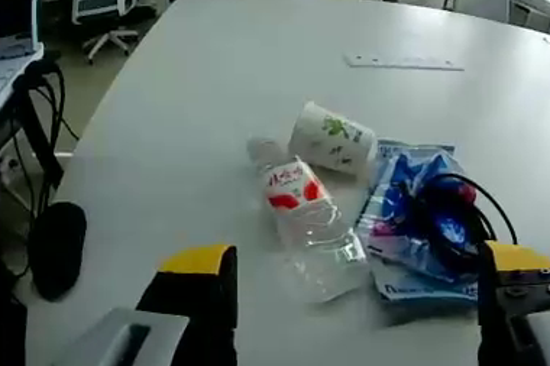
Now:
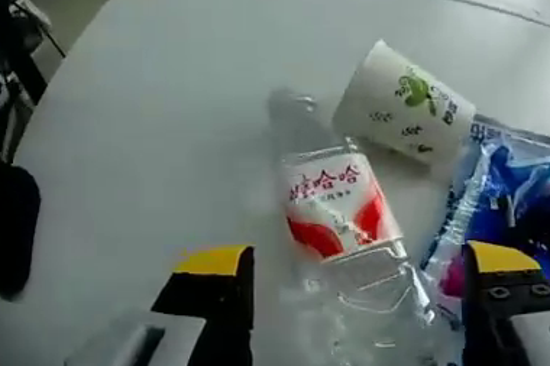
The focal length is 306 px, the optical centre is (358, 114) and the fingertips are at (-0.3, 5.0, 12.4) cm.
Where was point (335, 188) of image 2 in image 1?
[292, 177]
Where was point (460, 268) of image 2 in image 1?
[383, 226]
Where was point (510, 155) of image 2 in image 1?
[408, 159]
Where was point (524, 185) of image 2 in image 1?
[419, 175]
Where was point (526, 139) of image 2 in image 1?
[423, 149]
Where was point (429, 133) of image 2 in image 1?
[346, 149]
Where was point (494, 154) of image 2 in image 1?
[397, 161]
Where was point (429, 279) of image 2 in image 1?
[359, 231]
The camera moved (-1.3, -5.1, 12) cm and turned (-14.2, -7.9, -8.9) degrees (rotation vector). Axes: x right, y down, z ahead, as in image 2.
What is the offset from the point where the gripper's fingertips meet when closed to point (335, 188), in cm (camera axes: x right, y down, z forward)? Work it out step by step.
Match in image 1: (292, 177)
Lens distortion: small
Corrected for the turn = (292, 177) rotated by (14.2, 7.9, 8.9) degrees = (333, 93)
Shift in y = 93 - 188 = -95 px
Pixels from centre = 93 - 114 = -21 px
Depth = (focal length × move down - pixels from centre × move ahead) / shift = (306 × (-5.1) - (-21) × 12) / (-95) = (-1560.6 - (-252)) / (-95) = -1308.6 / (-95) = 13.8 cm
Right of the camera = (x - centre x) × depth / focal length = (335 - 358) × 13.8 / 306 = -1.0 cm
Down from the camera = (y - centre y) × depth / focal length = (188 - 114) × 13.8 / 306 = 3.3 cm
Offset = (right, down, depth) - fingertips = (-1.0, 3.3, 13.8) - (-0.3, 5.0, 12.4) = (-0.7, -1.7, 1.4) cm
If I closed now, would that point be between the fingertips? maybe
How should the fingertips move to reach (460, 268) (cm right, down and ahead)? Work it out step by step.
Match in image 1: (383, 226)
Lens distortion: too large to triangulate
Depth by eye ≈ 15.5 cm
Right of the camera ≈ 6.0 cm
Down from the camera ≈ 8.9 cm
Offset = (right, down, depth) - fingertips = (6.0, 8.9, 15.5) - (-0.3, 5.0, 12.4) = (6.3, 3.9, 3.1) cm
If I closed now, would that point be between the fingertips? no
